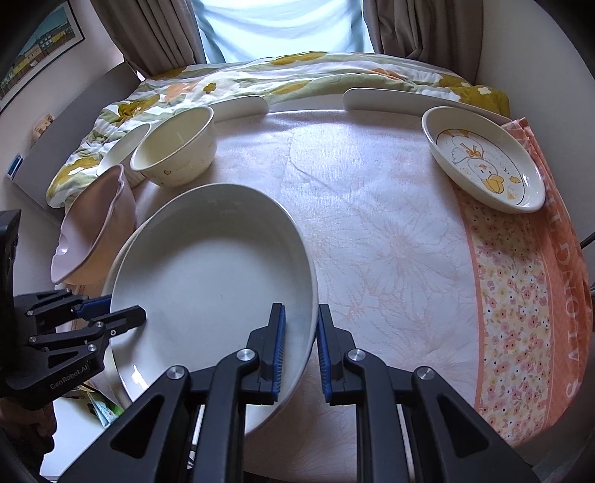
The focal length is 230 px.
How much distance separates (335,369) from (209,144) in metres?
0.24

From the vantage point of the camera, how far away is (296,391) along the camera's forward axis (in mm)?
135

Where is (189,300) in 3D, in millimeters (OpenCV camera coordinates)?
(-83, 36, 159)

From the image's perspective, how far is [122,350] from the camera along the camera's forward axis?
0.429 feet

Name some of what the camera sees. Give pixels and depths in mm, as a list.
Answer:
- pale tablecloth (390, 242): 172 mm
- floral quilt (260, 78): 731 mm
- white plate (212, 268): 163 mm
- duck drawing (483, 160): 196 mm

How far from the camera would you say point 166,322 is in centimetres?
15.7

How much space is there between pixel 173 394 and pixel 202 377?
0.02 meters

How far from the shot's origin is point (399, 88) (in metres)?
0.49

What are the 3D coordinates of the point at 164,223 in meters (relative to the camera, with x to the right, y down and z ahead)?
(-0.113, -0.025, 0.170)

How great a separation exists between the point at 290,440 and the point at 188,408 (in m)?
0.10

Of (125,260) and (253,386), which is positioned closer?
(253,386)

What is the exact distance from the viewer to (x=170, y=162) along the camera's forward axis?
187 millimetres

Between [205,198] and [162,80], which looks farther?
[162,80]

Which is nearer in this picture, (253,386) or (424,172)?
(253,386)

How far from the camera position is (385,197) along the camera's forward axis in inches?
7.54

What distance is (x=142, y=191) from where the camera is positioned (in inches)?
10.21

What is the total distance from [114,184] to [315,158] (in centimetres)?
25.9

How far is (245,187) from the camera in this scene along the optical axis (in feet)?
0.49
